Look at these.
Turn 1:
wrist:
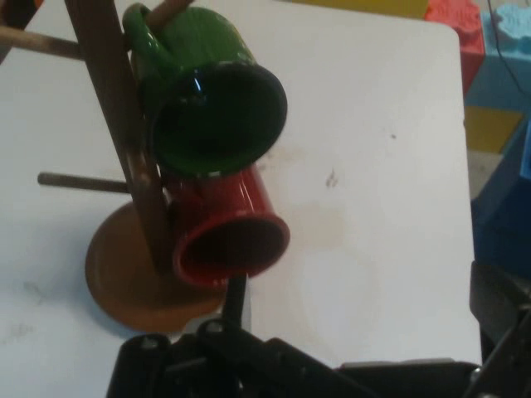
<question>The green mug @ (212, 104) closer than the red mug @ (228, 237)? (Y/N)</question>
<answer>Y.</answer>
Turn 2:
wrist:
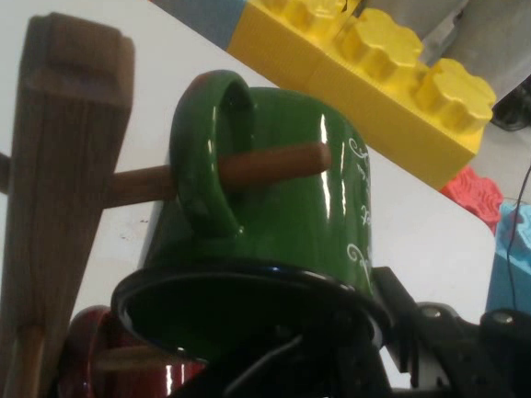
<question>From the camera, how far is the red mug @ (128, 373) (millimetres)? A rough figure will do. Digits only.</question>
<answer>265</answer>
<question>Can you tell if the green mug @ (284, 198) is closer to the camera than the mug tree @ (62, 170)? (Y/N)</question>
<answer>N.</answer>
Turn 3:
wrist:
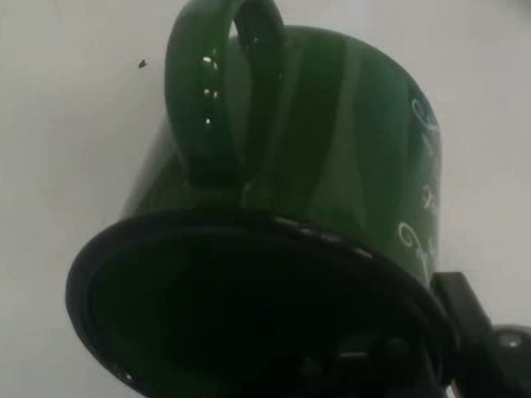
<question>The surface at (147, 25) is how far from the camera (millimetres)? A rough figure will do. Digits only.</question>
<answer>363</answer>
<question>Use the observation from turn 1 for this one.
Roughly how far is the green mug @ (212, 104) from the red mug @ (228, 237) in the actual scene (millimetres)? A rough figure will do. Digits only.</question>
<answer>147</answer>
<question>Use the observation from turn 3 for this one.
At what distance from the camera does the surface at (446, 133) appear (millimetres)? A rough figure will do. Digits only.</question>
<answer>341</answer>
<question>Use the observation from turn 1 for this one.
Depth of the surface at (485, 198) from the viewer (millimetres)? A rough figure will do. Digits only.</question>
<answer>1054</answer>
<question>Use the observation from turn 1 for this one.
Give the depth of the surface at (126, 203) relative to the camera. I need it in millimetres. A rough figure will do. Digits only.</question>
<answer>521</answer>
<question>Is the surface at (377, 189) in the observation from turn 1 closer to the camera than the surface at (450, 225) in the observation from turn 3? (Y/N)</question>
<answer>N.</answer>
